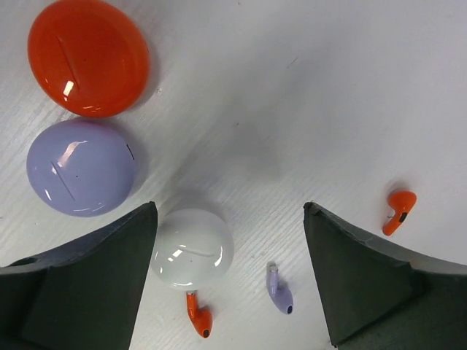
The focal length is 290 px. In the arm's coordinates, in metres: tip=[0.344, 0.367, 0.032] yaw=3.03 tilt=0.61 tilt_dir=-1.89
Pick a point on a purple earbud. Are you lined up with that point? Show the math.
Purple earbud: pixel (278, 292)
Where the gripper would land if it went straight down: (225, 196)
Offset right in the image ≈ 0.034 m
Offset up in the image ≈ -0.069 m
Image right, in the arm's axes = (cos(yaw), sin(yaw)) = (cos(3.03), sin(3.03)) = (-0.994, 0.111)
Image up, in the arm's axes = (-sin(yaw), cos(yaw)) = (-0.111, -0.994)
Move = offset right * image right + offset up * image up = 0.034 * (-0.994, 0.111) + (-0.069) * (-0.111, -0.994) = (-0.026, 0.072) m
Goal = tip + move = (0.344, 0.367) + (-0.026, 0.072) = (0.318, 0.439) m
Distance to move = sqrt((-0.026)^2 + 0.072^2) = 0.077 m
Lined up (within 0.02 m)? 0.077 >= 0.02, so no
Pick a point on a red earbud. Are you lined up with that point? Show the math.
Red earbud: pixel (197, 315)
Where the gripper would land if it went straight down: (225, 196)
Offset right in the image ≈ -0.020 m
Offset up in the image ≈ -0.082 m
Image right, in the arm's axes = (cos(yaw), sin(yaw)) = (cos(3.03), sin(3.03)) = (-0.994, 0.111)
Image up, in the arm's axes = (-sin(yaw), cos(yaw)) = (-0.111, -0.994)
Move = offset right * image right + offset up * image up = -0.020 * (-0.994, 0.111) + (-0.082) * (-0.111, -0.994) = (0.029, 0.079) m
Goal = tip + move = (0.344, 0.367) + (0.029, 0.079) = (0.373, 0.446) m
Distance to move = sqrt(0.029^2 + 0.079^2) = 0.084 m
Lined up (within 0.02 m)? 0.084 >= 0.02, so no
